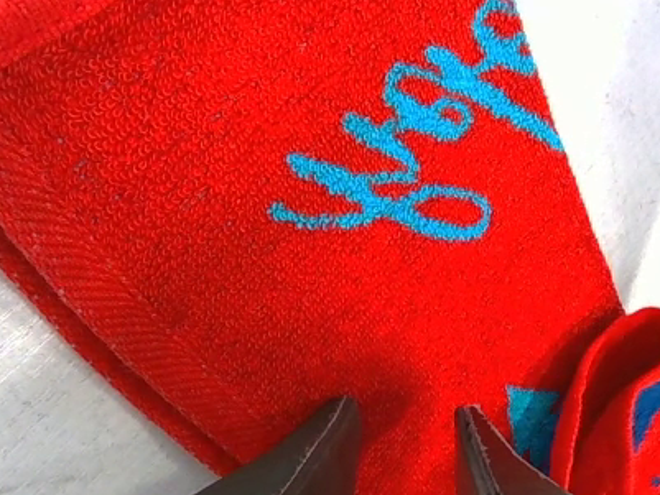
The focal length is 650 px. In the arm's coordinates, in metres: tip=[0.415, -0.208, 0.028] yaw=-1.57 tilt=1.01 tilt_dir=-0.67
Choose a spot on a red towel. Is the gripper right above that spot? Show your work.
Red towel: at (265, 166)
Where the gripper would land: (375, 409)
Gap right in the picture ≈ -0.030 m
Gap up in the picture ≈ 0.054 m
Picture right, in the arm's axes = (cos(yaw), sin(yaw)) = (cos(-1.57), sin(-1.57)) = (0.001, -1.000)
Picture up, in the arm's axes = (-sin(yaw), cos(yaw)) = (1.000, 0.001)
Move = gap right * picture right + gap up * picture up = -0.030 * (0.001, -1.000) + 0.054 * (1.000, 0.001) = (0.054, 0.030) m
Target = tip + move = (0.415, -0.208) + (0.054, 0.030) = (0.469, -0.178) m
Distance to move = sqrt(0.054^2 + 0.030^2) = 0.062 m
Lined up (within 0.02 m)? 0.062 >= 0.02, so no
